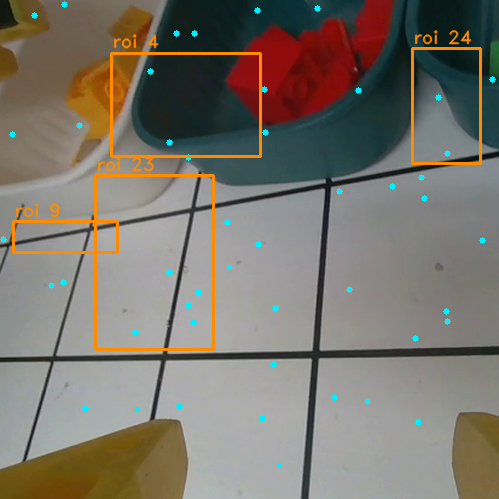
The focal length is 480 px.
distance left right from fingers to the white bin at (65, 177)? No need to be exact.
left by 15 cm
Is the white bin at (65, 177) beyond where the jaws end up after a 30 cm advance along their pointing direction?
no
